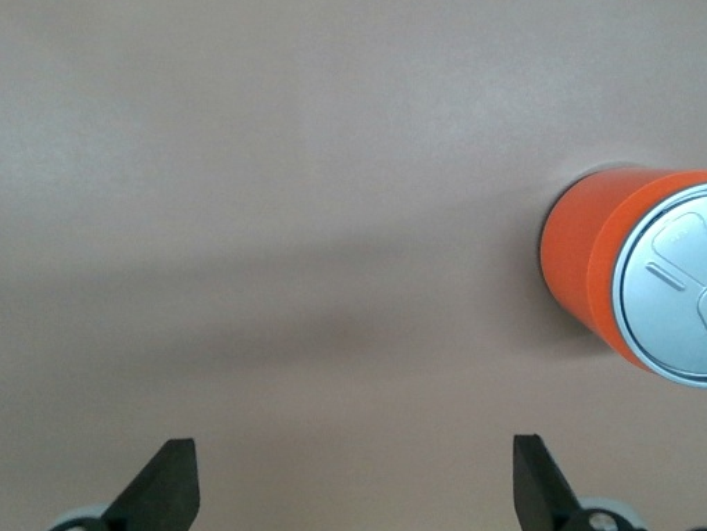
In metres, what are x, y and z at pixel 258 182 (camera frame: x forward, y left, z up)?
(0.622, 0.108, 0.096)

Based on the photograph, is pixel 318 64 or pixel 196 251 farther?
pixel 196 251

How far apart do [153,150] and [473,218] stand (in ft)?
1.232

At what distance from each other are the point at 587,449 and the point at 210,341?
0.480 m

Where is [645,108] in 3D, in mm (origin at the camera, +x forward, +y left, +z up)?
(560, -320, 172)

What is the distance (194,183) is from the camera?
630mm

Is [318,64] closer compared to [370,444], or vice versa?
[318,64]

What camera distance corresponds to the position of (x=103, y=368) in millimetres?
688

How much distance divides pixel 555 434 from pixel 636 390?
111 millimetres

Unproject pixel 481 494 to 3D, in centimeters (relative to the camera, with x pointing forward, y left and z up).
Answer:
(67.0, -16.1, -28.7)

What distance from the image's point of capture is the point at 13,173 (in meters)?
0.651

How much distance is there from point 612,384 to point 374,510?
0.335 m

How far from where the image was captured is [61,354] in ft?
2.264

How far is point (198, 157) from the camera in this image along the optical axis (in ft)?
2.046

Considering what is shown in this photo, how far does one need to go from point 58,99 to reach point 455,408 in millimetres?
588

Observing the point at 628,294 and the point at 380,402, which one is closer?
the point at 628,294

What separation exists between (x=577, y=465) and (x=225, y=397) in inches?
17.45

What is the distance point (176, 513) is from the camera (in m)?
0.141

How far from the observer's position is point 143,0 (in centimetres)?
59.6

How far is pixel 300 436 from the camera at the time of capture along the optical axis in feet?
2.231

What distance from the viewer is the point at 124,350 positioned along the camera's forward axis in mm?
681

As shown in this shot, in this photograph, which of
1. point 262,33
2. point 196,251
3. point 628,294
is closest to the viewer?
point 628,294

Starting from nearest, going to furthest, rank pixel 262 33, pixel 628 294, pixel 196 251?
pixel 628 294
pixel 262 33
pixel 196 251
